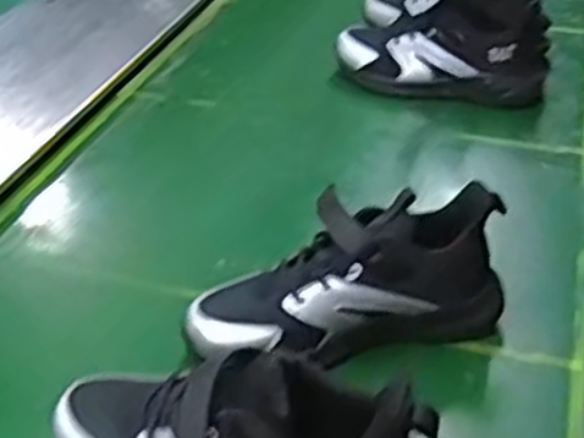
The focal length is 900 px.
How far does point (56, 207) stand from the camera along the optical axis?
859mm

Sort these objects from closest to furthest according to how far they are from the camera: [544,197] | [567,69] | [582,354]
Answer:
1. [582,354]
2. [544,197]
3. [567,69]

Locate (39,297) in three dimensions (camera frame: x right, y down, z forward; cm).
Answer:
(-21.6, 6.7, 77.0)

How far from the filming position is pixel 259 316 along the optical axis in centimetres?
65.9

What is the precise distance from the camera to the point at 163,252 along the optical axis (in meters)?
0.81

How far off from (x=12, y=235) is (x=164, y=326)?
0.19m

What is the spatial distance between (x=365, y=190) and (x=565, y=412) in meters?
0.33

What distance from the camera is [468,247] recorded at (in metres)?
0.70

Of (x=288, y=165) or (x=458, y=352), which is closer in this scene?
(x=458, y=352)

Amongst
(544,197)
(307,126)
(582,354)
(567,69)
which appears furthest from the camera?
(567,69)

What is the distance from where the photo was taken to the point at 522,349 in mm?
715

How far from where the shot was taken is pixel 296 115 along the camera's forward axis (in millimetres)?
1013

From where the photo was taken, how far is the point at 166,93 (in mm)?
1097

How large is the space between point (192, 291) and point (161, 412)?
21.0 cm

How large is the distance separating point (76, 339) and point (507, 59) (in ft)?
1.91

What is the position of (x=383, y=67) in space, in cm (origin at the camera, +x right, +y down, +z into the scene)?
(11.0, -18.2, 107.7)

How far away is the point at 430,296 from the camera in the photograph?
2.260ft

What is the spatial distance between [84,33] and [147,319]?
537mm

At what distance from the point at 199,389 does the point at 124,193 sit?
0.38 m

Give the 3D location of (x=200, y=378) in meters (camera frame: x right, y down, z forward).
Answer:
(-0.053, 0.094, 0.530)

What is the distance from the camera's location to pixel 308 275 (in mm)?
664

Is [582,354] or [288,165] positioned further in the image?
[288,165]
